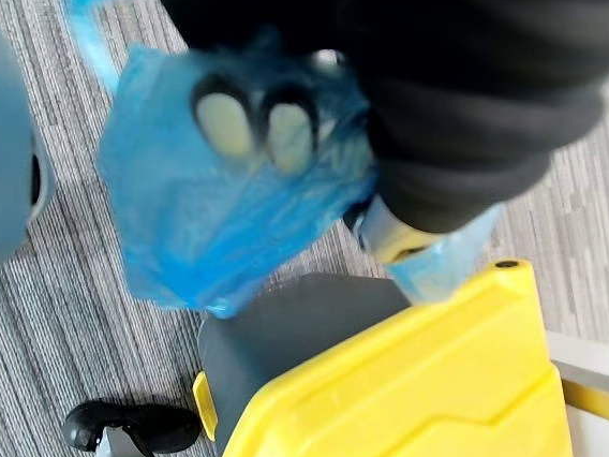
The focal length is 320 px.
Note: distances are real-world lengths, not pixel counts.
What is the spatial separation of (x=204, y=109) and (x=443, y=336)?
0.759ft

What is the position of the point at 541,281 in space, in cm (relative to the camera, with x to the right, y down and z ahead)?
(74.3, 16.5, 98.6)

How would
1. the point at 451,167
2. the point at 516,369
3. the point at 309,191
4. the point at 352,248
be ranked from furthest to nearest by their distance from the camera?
1. the point at 352,248
2. the point at 516,369
3. the point at 309,191
4. the point at 451,167

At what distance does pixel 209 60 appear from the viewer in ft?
0.263

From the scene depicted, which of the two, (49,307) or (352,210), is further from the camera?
(49,307)

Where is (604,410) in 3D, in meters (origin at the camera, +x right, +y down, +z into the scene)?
(0.300, 0.182, 0.310)

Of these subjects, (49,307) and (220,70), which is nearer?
(220,70)

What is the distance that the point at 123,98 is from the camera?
0.097 m

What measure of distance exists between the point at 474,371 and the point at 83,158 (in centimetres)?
56.3

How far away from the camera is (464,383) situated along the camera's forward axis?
23.6 cm

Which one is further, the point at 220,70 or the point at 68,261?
the point at 68,261

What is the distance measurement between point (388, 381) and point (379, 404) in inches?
0.62

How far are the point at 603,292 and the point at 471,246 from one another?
1.499m

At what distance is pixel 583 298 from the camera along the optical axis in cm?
108.5

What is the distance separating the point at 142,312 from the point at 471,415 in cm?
47.8

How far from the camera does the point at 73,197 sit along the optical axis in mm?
494

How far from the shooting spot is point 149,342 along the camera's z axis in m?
0.531

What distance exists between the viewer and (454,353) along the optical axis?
234 millimetres

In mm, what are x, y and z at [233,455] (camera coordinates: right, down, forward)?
(-41, 132, 193)

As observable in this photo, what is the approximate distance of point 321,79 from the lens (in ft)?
0.265

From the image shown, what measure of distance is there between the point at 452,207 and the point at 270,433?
0.180m

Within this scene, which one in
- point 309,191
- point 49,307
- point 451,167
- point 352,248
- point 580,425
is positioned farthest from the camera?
point 352,248

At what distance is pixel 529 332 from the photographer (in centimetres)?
27.1
